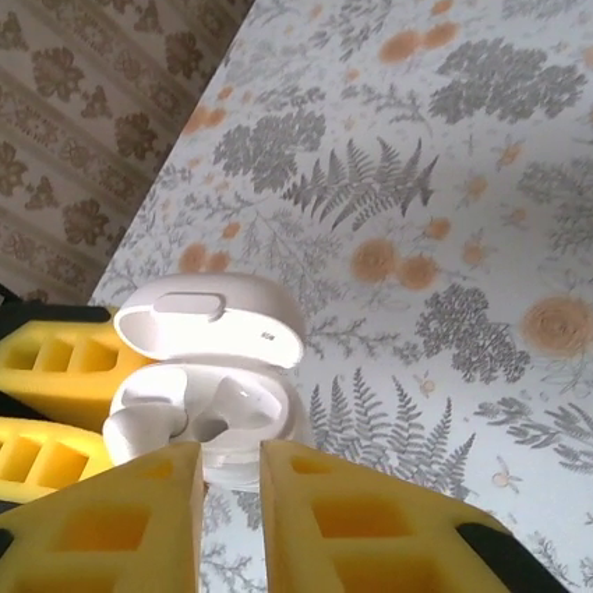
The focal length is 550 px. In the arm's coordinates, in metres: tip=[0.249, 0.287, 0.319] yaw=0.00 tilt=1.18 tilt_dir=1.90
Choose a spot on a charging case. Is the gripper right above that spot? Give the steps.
Charging case: at (222, 334)
Going straight down, the gripper lands at: (579, 581)
Gap right in the picture ≈ -0.005 m
Gap up in the picture ≈ 0.029 m
Picture right, in the arm's axes = (cos(yaw), sin(yaw)) = (cos(0.00), sin(0.00)) = (1.000, 0.000)
Picture up, in the arm's axes = (-sin(yaw), cos(yaw)) = (0.000, 1.000)
Move = gap right × picture right + gap up × picture up = -0.005 × (1.000, 0.000) + 0.029 × (0.000, 1.000) = (-0.005, 0.029) m
Goal = tip + move = (0.249, 0.287) + (-0.005, 0.029) = (0.244, 0.316) m
Length of the move = √((-0.005)² + 0.029²) = 0.029 m
Lined up (within 0.02 m)? 0.029 ≥ 0.02, so no
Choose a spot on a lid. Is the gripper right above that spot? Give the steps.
Lid: at (179, 317)
Going straight down, the gripper lands at: (579, 581)
Gap right in the picture ≈ -0.010 m
Gap up in the picture ≈ 0.031 m
Picture right, in the arm's axes = (cos(yaw), sin(yaw)) = (cos(0.00), sin(0.00)) = (1.000, 0.000)
Picture up, in the arm's axes = (-sin(yaw), cos(yaw)) = (0.000, 1.000)
Move = gap right × picture right + gap up × picture up = -0.010 × (1.000, 0.000) + 0.031 × (0.000, 1.000) = (-0.010, 0.031) m
Goal = tip + move = (0.249, 0.287) + (-0.010, 0.031) = (0.239, 0.318) m
Length of the move = √((-0.010)² + 0.031²) = 0.033 m
Lined up (within 0.02 m)? 0.033 ≥ 0.02, so no
